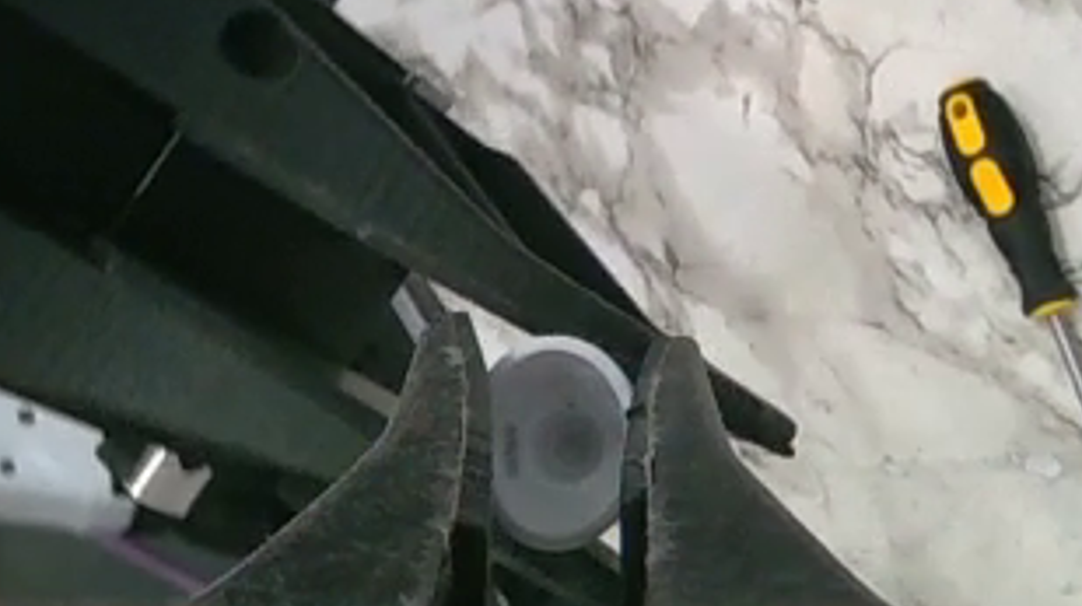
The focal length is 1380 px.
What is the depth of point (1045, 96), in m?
0.47
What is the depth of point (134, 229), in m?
0.17
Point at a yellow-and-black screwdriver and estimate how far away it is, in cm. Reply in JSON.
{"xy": [992, 155], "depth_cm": 44.6}
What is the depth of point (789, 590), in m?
0.08
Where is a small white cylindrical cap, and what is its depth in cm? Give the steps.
Location: (555, 387)
Endpoints: (562, 338), (562, 548)
Size in the image = 548 - 338 = 210 px
Physical size ≈ 2.1 cm
Distance = focal length * physical size / size in the image = 1380 * 2.1 / 210 = 13.8 cm
